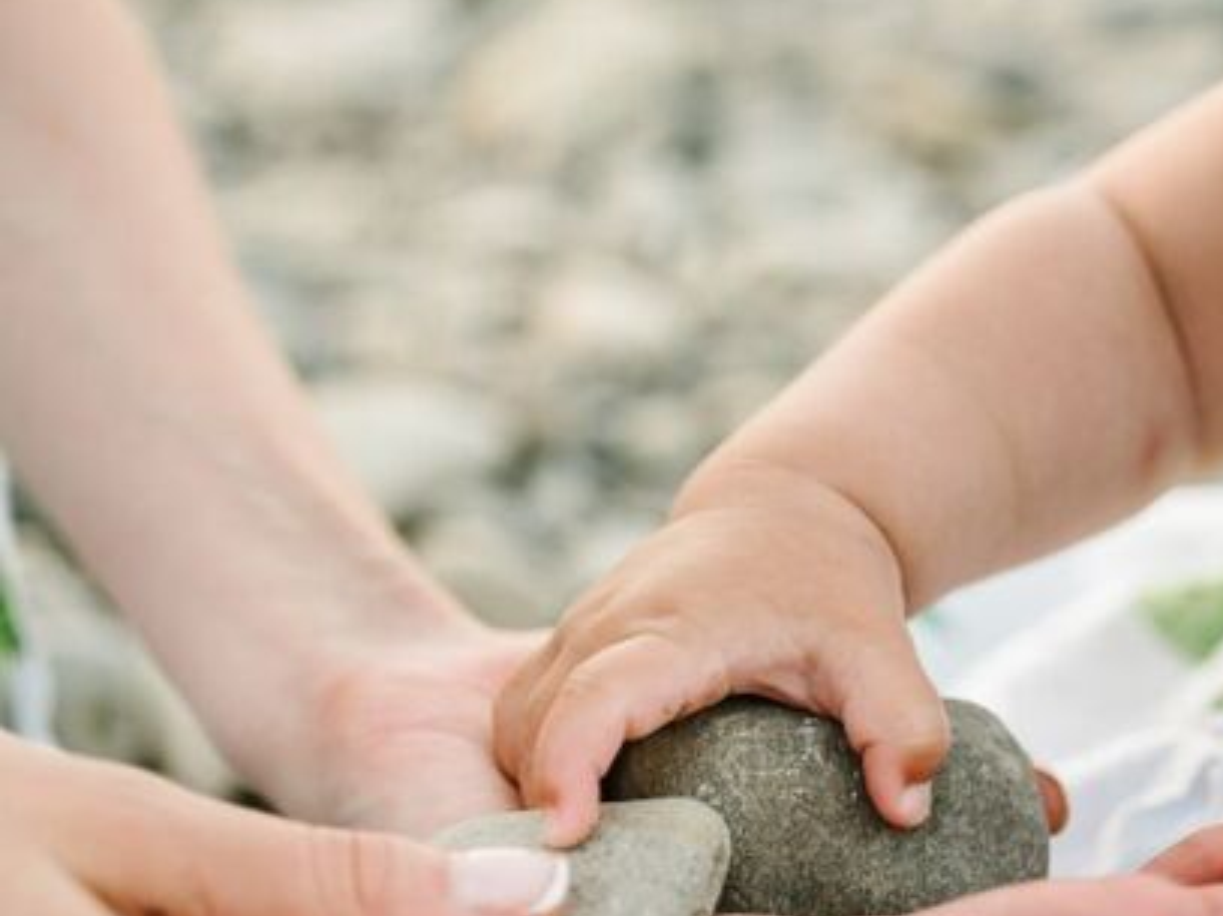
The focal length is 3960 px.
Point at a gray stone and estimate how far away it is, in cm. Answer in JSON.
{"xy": [836, 815], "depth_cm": 61.6}
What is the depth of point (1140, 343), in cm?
72.2
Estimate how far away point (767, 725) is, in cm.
62.3
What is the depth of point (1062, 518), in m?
0.73
